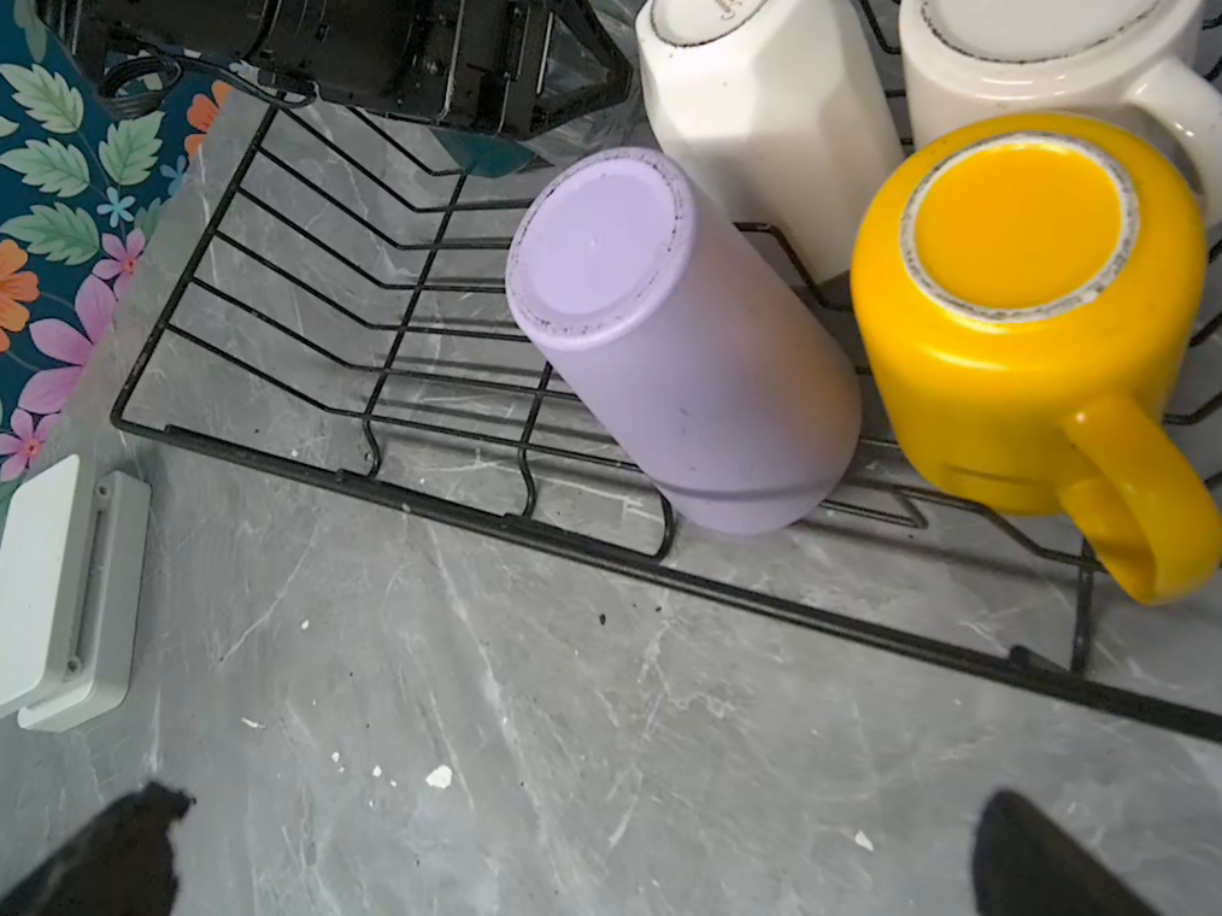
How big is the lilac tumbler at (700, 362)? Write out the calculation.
True span ~ 14.2 cm
Endpoints: (549, 185), (819, 502)
Span in the image = sqrt((819 - 549)**2 + (502 - 185)**2) = 416 px
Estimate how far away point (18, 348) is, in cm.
70.5
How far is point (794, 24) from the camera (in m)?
0.25
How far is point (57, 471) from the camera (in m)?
0.52
